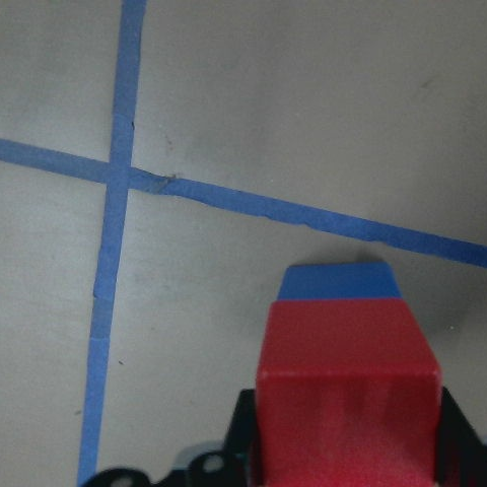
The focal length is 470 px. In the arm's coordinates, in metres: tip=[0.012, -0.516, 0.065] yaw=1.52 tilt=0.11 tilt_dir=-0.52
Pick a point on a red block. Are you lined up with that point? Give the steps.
Red block: at (347, 380)
Spot straight below the gripper: (342, 413)
Error right in the image ≈ 0.002 m
Error up in the image ≈ 0.027 m
Image right, in the arm's axes = (cos(yaw), sin(yaw)) = (cos(1.52), sin(1.52)) = (0.051, 0.999)
Image up, in the arm's axes = (-sin(yaw), cos(yaw)) = (-0.999, 0.051)
Move = error right · image right + error up · image up = 0.002 · (0.051, 0.999) + 0.027 · (-0.999, 0.051) = (-0.027, 0.003) m
New position = tip + move = (0.012, -0.516) + (-0.027, 0.003) = (-0.015, -0.513) m
Length of the move = √((-0.027)² + 0.003²) = 0.027 m
Lined up (within 0.02 m)? 0.027 ≥ 0.02, so no
